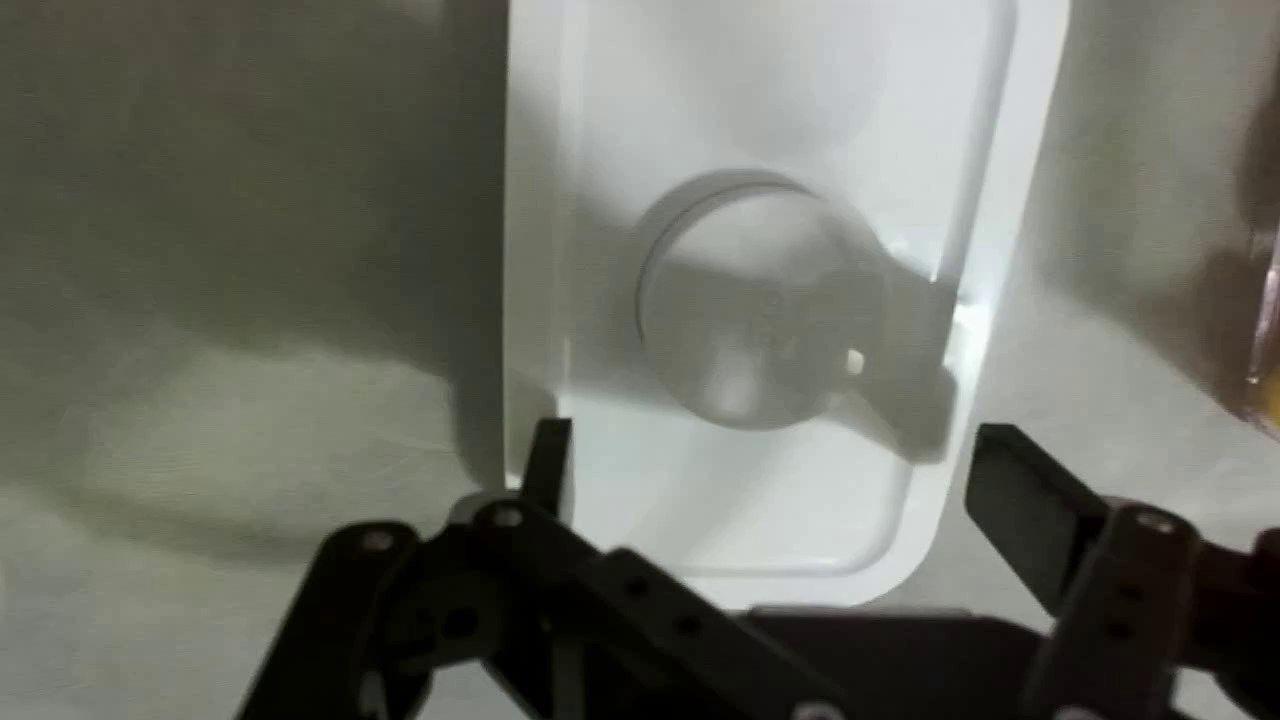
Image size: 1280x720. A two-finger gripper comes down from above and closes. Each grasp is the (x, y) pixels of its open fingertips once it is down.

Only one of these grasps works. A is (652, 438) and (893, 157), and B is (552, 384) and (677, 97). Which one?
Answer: A

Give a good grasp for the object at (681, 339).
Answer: [[638, 413], [888, 168]]

